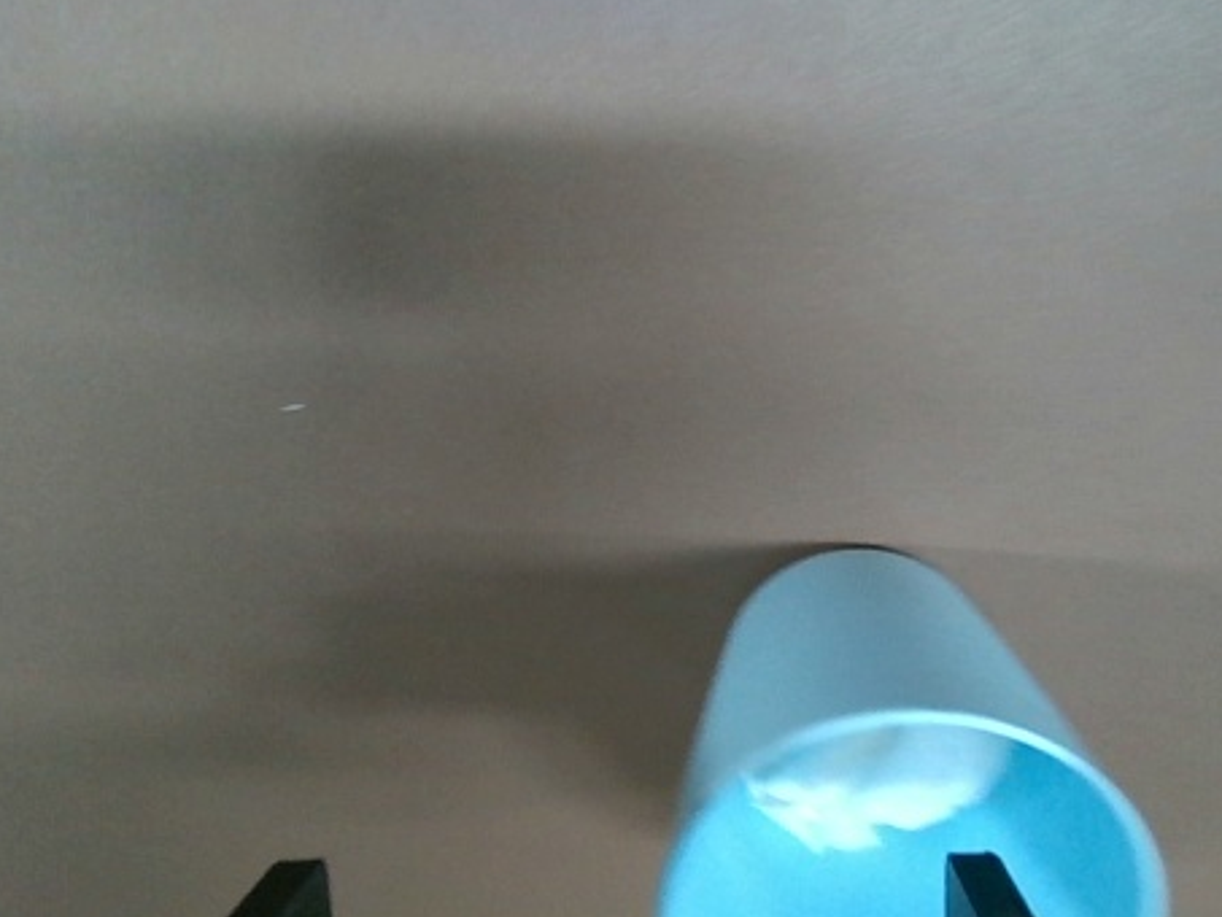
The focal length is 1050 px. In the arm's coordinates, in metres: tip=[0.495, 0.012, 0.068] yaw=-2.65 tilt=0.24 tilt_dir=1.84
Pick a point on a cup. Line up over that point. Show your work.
Cup: pixel (791, 910)
Spot straight below the gripper: (677, 638)
Gap right in the picture ≈ 0.025 m
Gap up in the picture ≈ -0.035 m
Picture right, in the arm's axes = (cos(yaw), sin(yaw)) = (cos(-2.65), sin(-2.65)) = (-0.882, -0.472)
Picture up, in the arm's axes = (-sin(yaw), cos(yaw)) = (0.472, -0.882)
Move = gap right × picture right + gap up × picture up = 0.025 × (-0.882, -0.472) + (-0.035) × (0.472, -0.882) = (-0.039, 0.019) m
Goal = tip + move = (0.495, 0.012) + (-0.039, 0.019) = (0.456, 0.031) m
Distance to move = √((-0.039)² + 0.019²) = 0.043 m
Lined up before moving (within 0.02 m)? 0.043 ≥ 0.02, so no
